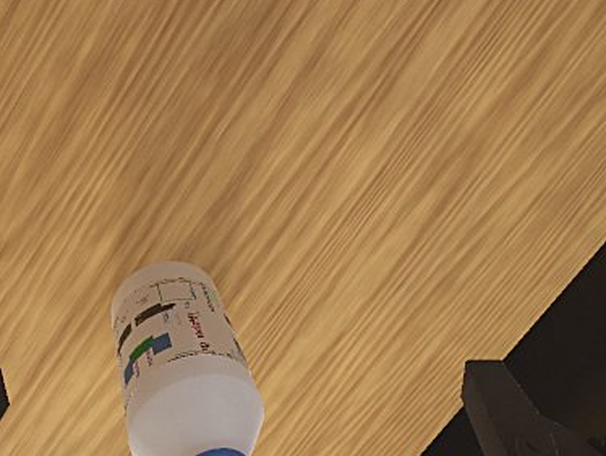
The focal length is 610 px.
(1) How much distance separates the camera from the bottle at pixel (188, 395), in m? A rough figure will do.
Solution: 0.23
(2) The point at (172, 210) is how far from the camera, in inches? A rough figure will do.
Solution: 12
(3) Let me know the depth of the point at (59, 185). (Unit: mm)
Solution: 273
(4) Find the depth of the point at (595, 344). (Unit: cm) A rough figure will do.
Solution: 47
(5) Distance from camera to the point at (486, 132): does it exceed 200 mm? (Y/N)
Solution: Y
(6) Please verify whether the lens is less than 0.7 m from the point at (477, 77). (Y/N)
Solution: Y
